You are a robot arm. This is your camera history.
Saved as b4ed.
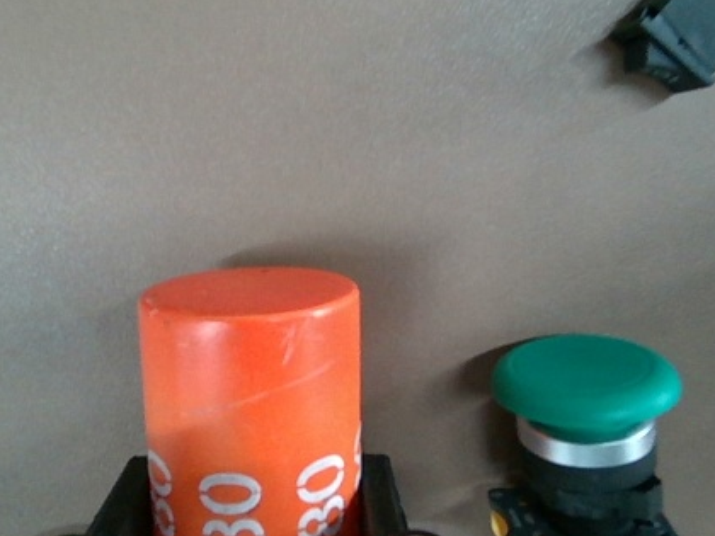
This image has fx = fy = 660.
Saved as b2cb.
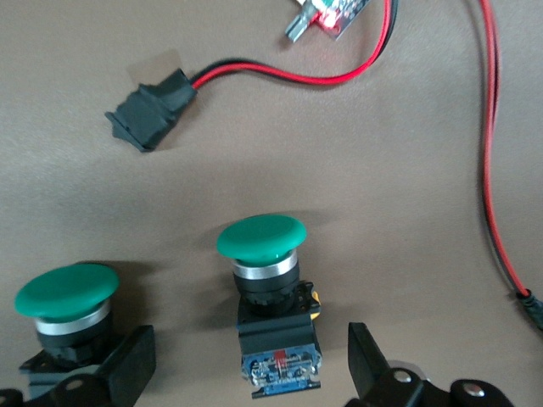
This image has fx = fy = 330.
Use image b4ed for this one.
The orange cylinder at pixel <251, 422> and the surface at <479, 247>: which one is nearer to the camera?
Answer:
The orange cylinder at pixel <251, 422>.
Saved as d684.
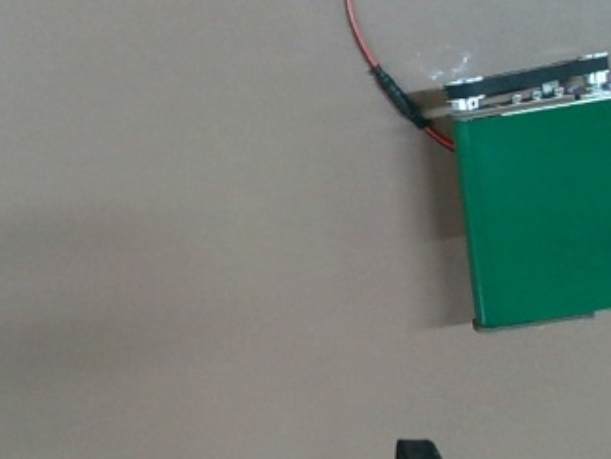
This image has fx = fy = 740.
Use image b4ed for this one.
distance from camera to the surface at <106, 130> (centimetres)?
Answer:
~15.4 cm.
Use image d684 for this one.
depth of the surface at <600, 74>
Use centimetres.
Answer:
~53.1 cm.
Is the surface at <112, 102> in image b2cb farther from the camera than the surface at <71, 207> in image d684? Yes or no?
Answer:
No.
